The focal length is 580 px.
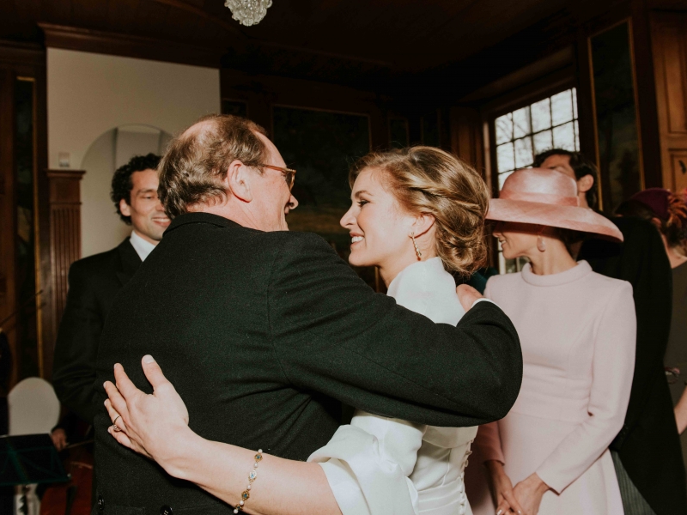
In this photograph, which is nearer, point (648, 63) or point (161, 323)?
point (161, 323)

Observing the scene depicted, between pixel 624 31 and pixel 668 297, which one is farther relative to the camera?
pixel 624 31

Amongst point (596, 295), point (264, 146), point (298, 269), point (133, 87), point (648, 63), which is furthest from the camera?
point (133, 87)

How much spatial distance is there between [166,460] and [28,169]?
745cm

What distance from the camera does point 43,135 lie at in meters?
7.46

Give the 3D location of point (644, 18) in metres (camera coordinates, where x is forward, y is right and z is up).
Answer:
(6.21, 3.23, 2.57)

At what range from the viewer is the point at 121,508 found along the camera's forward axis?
4.04ft

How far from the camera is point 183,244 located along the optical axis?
4.19ft

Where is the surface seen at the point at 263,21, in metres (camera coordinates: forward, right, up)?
(7.40, -1.02, 3.00)

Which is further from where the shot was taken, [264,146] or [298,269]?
[264,146]

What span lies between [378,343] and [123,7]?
6.87 metres

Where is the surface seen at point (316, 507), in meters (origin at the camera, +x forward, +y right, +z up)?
(1.12, -0.05, -0.48)

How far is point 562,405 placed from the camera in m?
2.10

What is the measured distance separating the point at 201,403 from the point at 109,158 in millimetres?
7430

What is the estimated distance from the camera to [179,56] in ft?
25.3

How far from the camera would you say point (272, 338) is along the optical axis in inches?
43.1

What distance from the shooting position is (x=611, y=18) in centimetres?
655

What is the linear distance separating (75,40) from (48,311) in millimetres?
3335

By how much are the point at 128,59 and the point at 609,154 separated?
6010mm

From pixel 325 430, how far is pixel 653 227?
1882 millimetres

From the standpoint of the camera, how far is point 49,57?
7049 millimetres

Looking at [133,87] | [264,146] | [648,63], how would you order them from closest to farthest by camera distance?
1. [264,146]
2. [648,63]
3. [133,87]

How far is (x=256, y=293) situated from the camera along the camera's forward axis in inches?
43.5
